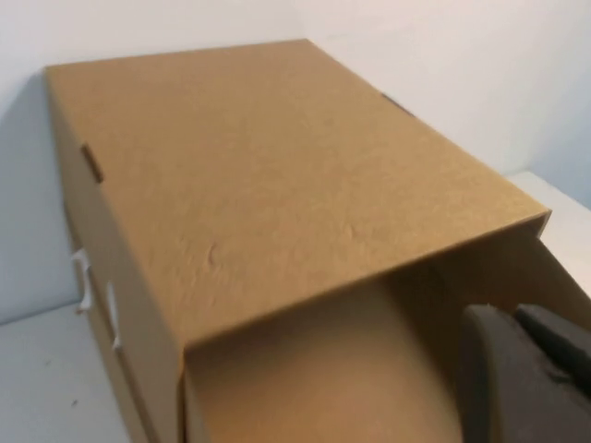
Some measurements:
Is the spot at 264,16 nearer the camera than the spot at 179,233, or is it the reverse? the spot at 179,233
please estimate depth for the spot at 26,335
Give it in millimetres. about 652 millimetres
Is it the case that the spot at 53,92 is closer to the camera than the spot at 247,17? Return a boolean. true
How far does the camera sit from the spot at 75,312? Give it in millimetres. about 684 millimetres
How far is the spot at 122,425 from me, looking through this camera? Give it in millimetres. about 567 millimetres
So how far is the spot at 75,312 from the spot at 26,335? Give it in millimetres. about 58 millimetres
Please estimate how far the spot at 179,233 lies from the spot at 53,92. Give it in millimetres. about 240 millimetres
